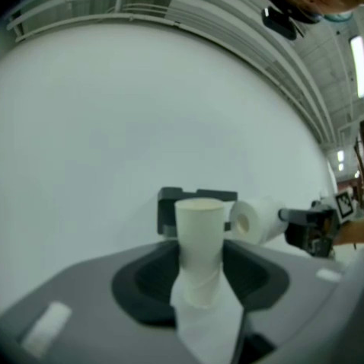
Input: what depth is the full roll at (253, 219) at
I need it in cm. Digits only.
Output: 18.1
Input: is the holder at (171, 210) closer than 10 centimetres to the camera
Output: No.
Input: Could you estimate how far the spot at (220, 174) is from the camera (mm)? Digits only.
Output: 346
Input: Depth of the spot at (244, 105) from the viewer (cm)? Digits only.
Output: 50.4
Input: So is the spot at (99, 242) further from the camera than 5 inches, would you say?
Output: Yes.
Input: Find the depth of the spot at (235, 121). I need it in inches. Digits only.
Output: 17.1
